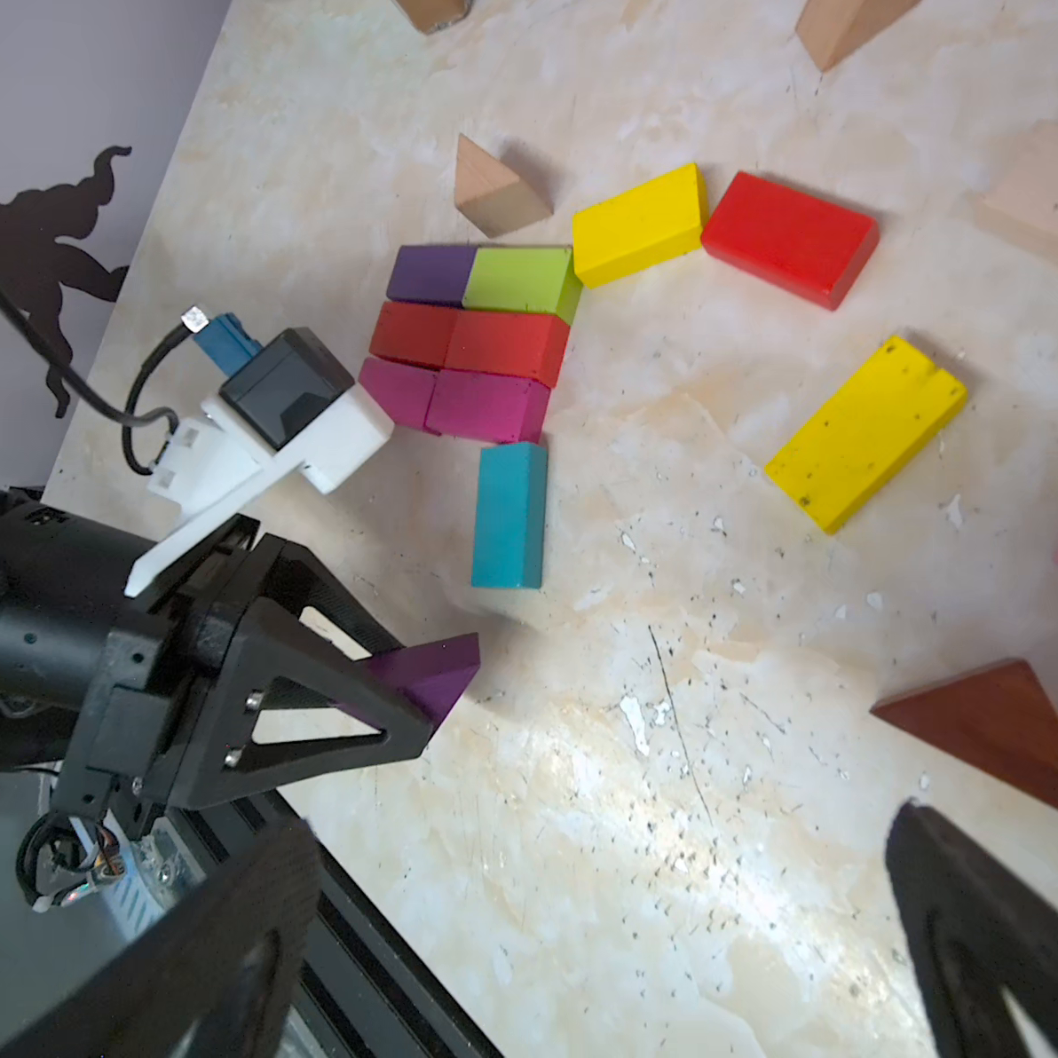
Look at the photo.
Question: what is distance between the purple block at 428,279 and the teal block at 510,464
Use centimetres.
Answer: 12.6 cm

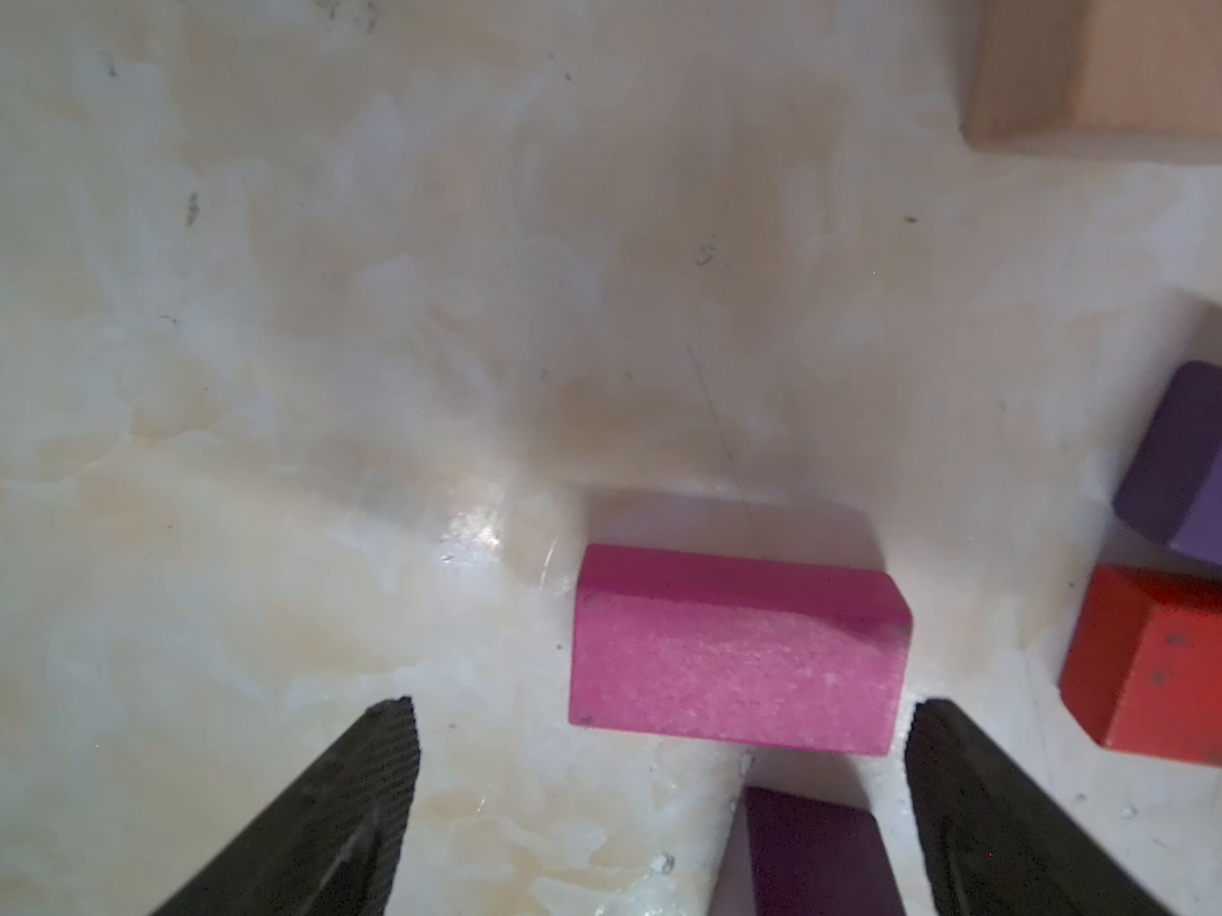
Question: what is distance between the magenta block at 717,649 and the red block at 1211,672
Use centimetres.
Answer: 8.9 cm

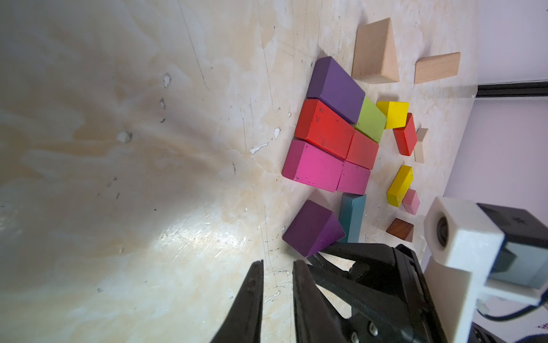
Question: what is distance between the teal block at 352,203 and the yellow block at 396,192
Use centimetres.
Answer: 13.8 cm

